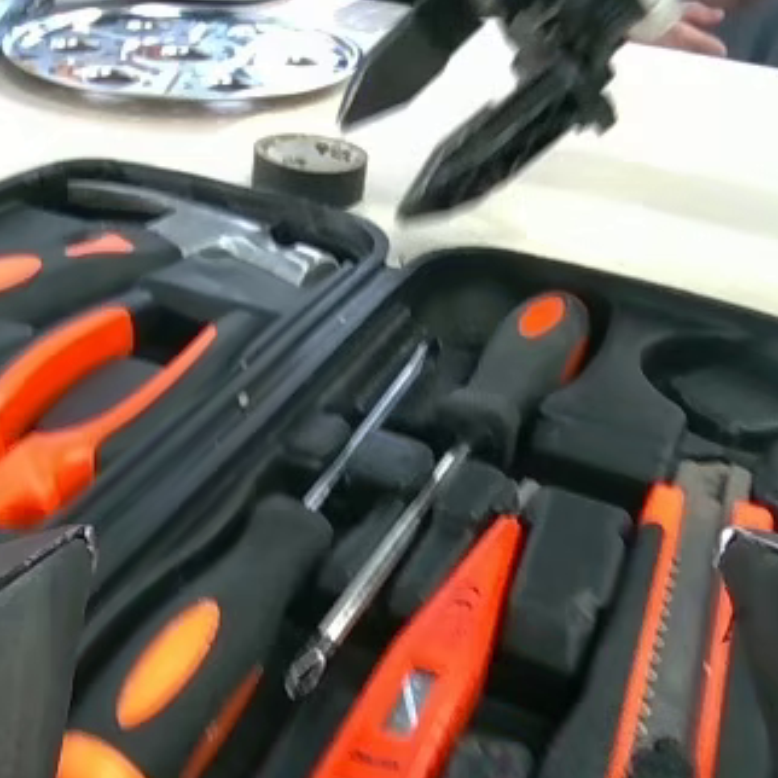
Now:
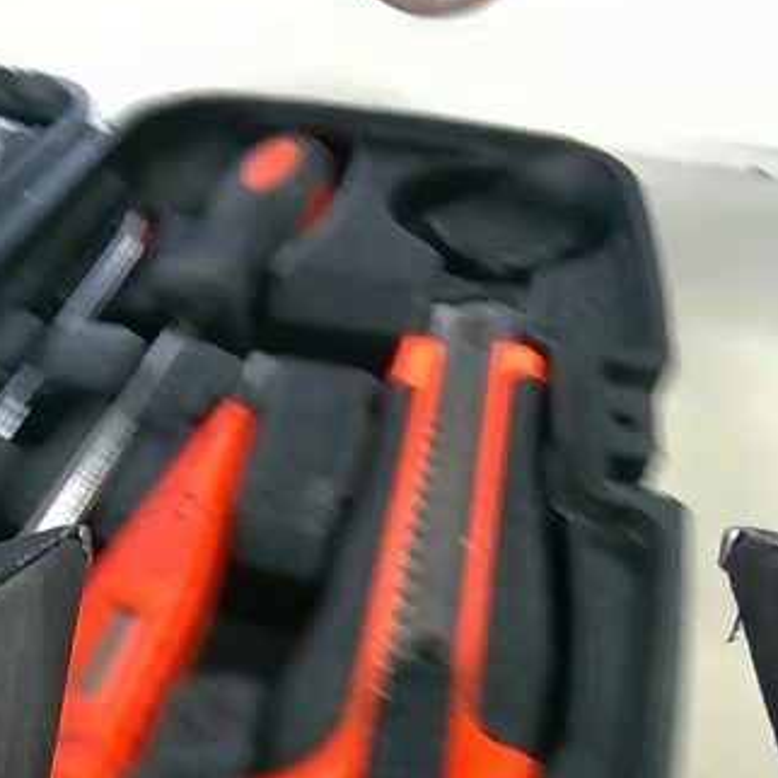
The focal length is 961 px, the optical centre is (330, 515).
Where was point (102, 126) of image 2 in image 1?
[399, 267]
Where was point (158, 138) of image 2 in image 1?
[438, 281]
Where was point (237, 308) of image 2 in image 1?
[510, 436]
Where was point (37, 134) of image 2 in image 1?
[346, 267]
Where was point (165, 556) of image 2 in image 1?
[454, 635]
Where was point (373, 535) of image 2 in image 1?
[624, 646]
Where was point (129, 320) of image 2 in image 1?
[421, 434]
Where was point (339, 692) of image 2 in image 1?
[595, 768]
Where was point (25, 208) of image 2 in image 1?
[340, 330]
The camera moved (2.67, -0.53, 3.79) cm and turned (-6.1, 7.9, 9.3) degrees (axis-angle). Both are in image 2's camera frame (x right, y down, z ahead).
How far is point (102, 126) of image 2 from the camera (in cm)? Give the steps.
Same point in image 1: (399, 267)
Lens distortion: small
Corrected for the turn = (399, 267) rotated by (6.1, -7.9, -9.3) degrees = (216, 156)
Disparity in x = 216 - 102 = 114 px
Pixels from centre = 216 - 330 = -114 px
Depth = (focal length · move right - pixels from centre · move ahead) / disparity = (961 · 2.67 - (-114) · 3.79) / 114 = (2565.87 - (-432.06)) / 114 = 2997.93 / 114 = 26.3 cm
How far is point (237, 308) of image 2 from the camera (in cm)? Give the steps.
Same point in image 1: (510, 436)
Lens distortion: small
Corrected for the turn = (510, 436) rotated by (6.1, -7.9, -9.3) degrees = (354, 316)
Disparity in x = 354 - 237 = 117 px
Pixels from centre = 354 - 330 = 24 px
Depth = (focal length · move right - pixels from centre · move ahead) / disparity = (961 · 2.67 - 24 · 3.79) / 117 = (2565.87 - 90.96) / 117 = 2474.91 / 117 = 21.2 cm
